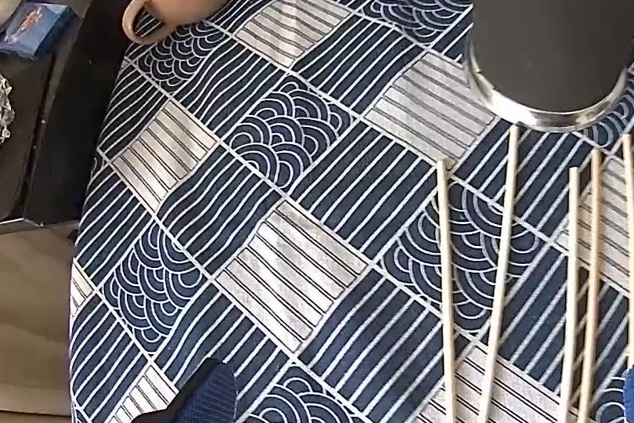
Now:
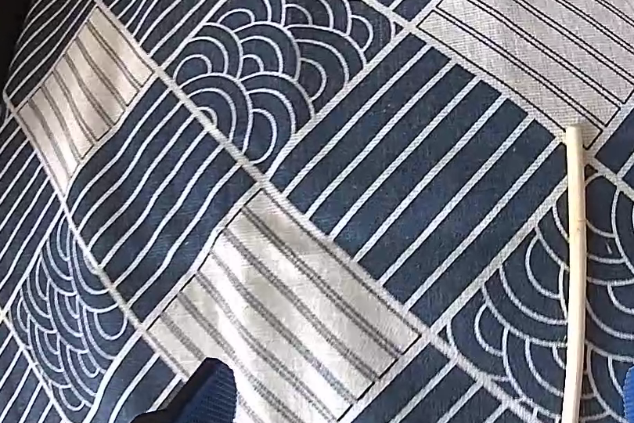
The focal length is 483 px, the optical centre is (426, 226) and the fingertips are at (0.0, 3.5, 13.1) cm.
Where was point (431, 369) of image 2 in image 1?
[373, 281]
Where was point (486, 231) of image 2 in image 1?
[399, 213]
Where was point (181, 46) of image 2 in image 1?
[233, 128]
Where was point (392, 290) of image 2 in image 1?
[353, 244]
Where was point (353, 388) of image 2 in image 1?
[333, 293]
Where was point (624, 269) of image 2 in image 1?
[470, 226]
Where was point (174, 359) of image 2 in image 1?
[231, 293]
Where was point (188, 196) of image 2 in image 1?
[242, 206]
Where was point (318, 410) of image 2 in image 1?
[315, 309]
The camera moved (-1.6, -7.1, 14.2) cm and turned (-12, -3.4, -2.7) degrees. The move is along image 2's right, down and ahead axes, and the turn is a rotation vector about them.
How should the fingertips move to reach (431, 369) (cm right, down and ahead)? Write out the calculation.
Same point in image 1: (373, 281)
Lens distortion: small
Without the rotation = (373, 281) rotated by (12, 3.4, 2.7) degrees = (402, 178)
Shift in y = 178 - 369 = -191 px
Pixels from centre = 178 - 226 = -48 px
Depth = (focal length · move down - pixels from centre · move ahead) / shift = (483 · (-7.1) - (-48) · 14.2) / (-191) = (-3429.3 - (-681.6)) / (-191) = -2747.7 / (-191) = 14.4 cm
Right of the camera = (x - centre x) · depth / focal length = (431 - 426) · 14.4 / 483 = 0.1 cm
Down from the camera = (y - centre y) · depth / focal length = (369 - 226) · 14.4 / 483 = 4.3 cm
Offset = (right, down, depth) - fingertips = (0.1, 4.3, 14.4) - (0.0, 3.5, 13.1) = (0.1, 0.8, 1.3) cm
Between the fingers? maybe
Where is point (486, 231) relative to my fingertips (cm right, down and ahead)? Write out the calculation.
Same point in image 1: (399, 213)
Lens distortion: small
Without the rotation = (399, 213) rotated by (12, 3.4, 2.7) degrees = (431, 109)
Shift in y = 109 - 231 = -122 px
Pixels from centre = 109 - 226 = -117 px
Depth = (focal length · move down - pixels from centre · move ahead) / shift = (483 · (-7.1) - (-117) · 14.2) / (-122) = (-3429.3 - (-1661.4)) / (-122) = -1767.9 / (-122) = 14.5 cm
Right of the camera = (x - centre x) · depth / focal length = (486 - 426) · 14.5 / 483 = 1.8 cm
Down from the camera = (y - centre y) · depth / focal length = (231 - 226) · 14.5 / 483 = 0.2 cm
Offset = (right, down, depth) - fingertips = (1.8, 0.2, 14.5) - (0.0, 3.5, 13.1) = (1.8, -3.3, 1.4) cm
Between the fingers? no
